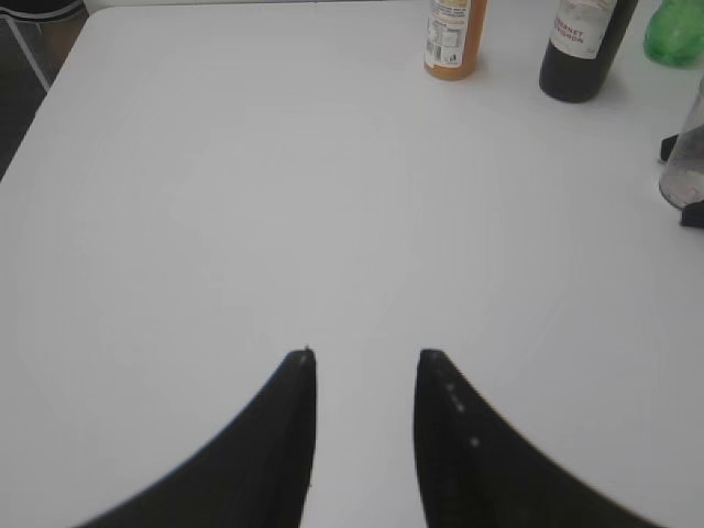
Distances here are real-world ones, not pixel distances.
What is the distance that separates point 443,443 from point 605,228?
379 mm

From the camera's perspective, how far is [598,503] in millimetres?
66

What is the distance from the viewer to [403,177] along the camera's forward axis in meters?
0.457

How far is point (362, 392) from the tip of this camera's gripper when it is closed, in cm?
22.7

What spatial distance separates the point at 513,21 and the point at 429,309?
404 mm

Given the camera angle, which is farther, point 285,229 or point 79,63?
point 79,63

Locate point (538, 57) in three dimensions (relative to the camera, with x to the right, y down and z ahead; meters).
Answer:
(0.191, -0.200, 0.568)

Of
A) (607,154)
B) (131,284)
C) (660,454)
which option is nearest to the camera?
(660,454)

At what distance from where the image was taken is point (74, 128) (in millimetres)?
486

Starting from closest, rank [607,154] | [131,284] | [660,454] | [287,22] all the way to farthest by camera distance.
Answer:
[660,454] < [131,284] < [607,154] < [287,22]

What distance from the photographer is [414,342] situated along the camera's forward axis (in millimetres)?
360

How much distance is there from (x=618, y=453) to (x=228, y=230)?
0.303 meters

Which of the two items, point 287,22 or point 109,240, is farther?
point 287,22

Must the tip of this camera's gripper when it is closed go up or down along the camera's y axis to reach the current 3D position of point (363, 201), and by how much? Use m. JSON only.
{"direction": "up", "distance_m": 0.071}

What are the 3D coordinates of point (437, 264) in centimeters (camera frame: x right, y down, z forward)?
(6.1, 1.2, 39.9)

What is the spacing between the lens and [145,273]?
0.393 m

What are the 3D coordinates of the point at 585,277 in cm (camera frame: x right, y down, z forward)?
(16.6, 2.1, 39.0)

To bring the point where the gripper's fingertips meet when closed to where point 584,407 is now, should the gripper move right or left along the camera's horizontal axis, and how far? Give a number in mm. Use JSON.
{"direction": "right", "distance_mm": 137}

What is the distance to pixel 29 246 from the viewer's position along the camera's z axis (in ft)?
1.323

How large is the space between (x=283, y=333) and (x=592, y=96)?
0.365 m

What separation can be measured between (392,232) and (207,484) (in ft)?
1.165

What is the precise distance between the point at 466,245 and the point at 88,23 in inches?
18.91

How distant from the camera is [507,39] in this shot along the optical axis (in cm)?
59.1

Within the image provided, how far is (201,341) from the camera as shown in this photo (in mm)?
361

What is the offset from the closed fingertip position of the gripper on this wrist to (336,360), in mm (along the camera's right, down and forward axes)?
(-15, 41, 233)

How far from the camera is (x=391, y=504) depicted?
11.82 inches

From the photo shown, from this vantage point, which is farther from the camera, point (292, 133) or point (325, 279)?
point (292, 133)
